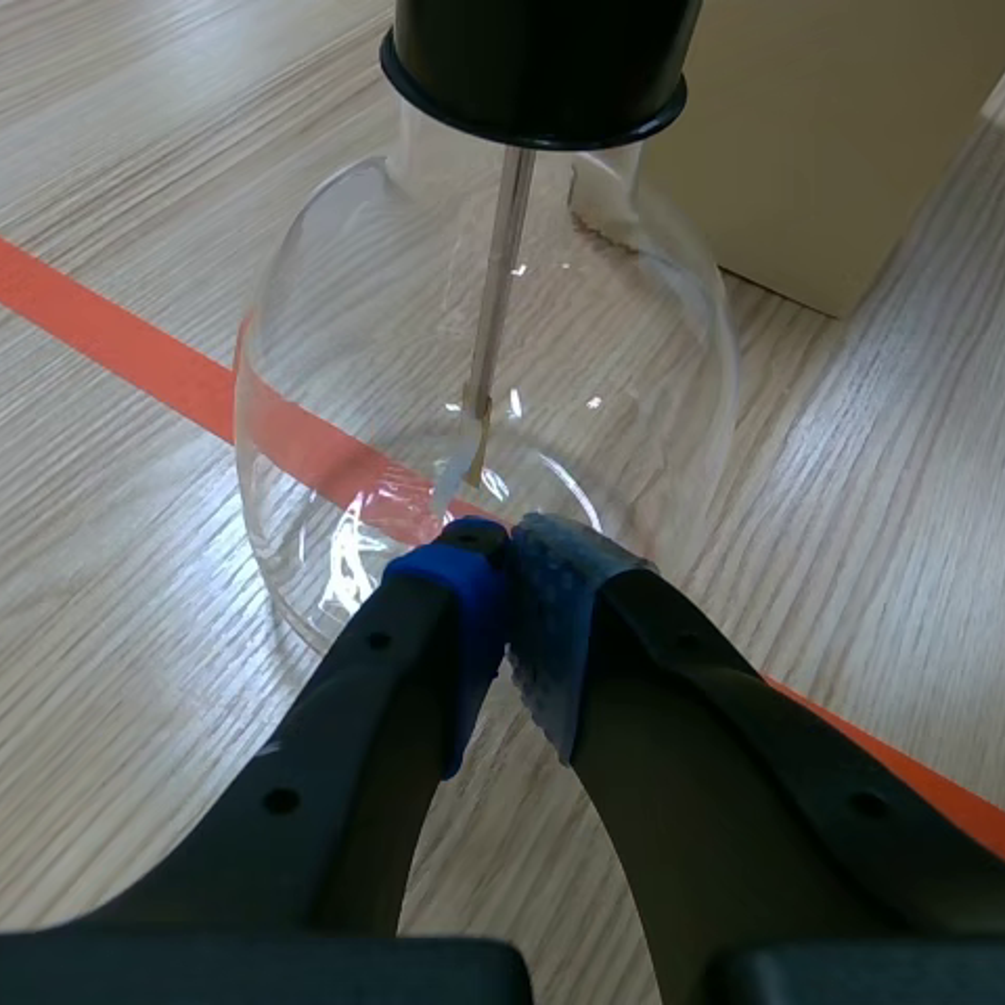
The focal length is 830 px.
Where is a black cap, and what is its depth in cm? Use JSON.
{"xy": [537, 65], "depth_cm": 9.1}
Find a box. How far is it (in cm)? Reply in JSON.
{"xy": [817, 124], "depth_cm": 22.4}
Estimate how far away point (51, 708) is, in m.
0.171
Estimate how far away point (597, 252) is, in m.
0.117
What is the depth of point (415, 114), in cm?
10.1
